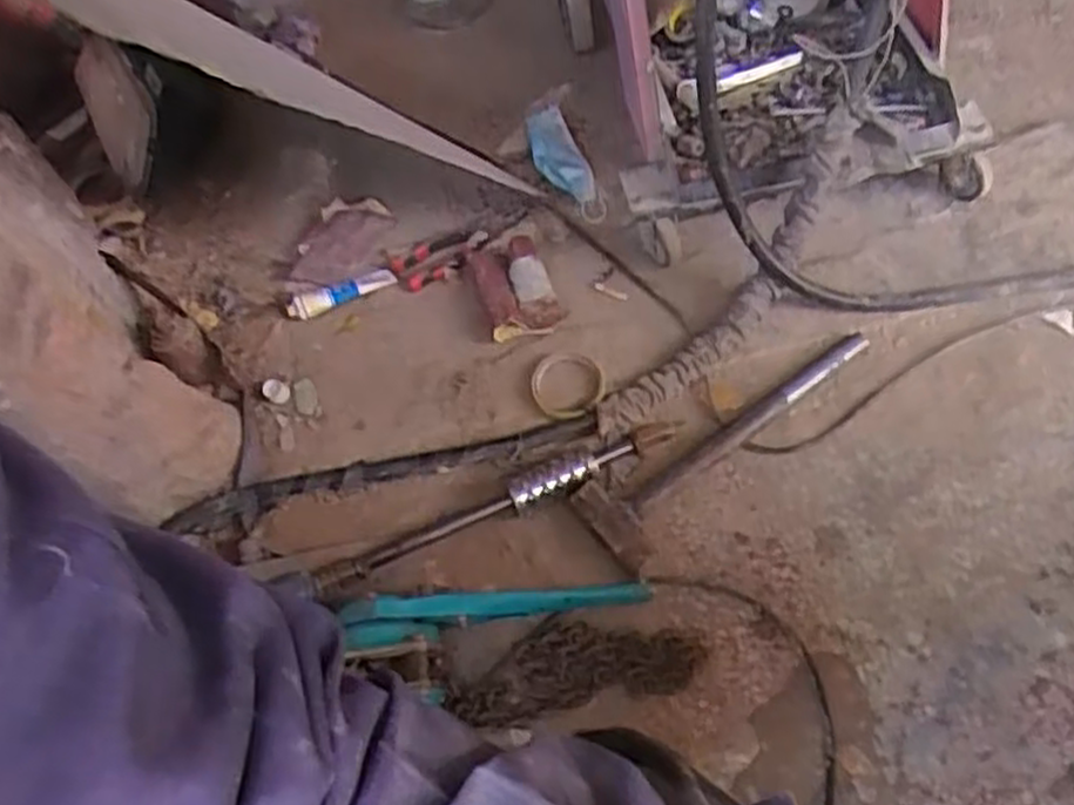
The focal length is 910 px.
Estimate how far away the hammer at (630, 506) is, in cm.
100.9
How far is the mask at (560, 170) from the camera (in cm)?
125.2
